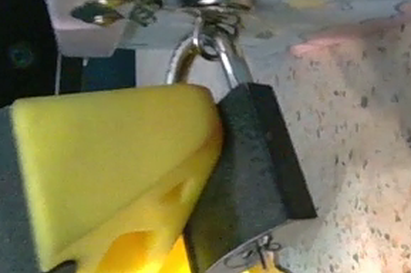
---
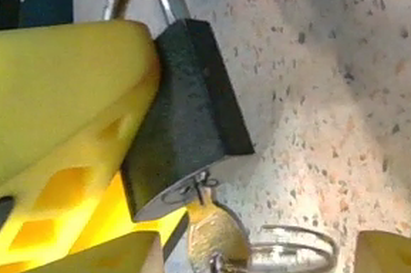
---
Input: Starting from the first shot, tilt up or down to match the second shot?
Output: down
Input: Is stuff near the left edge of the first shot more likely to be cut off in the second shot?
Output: yes
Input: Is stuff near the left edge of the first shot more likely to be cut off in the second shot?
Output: yes
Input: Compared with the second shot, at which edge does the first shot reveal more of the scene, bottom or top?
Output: top
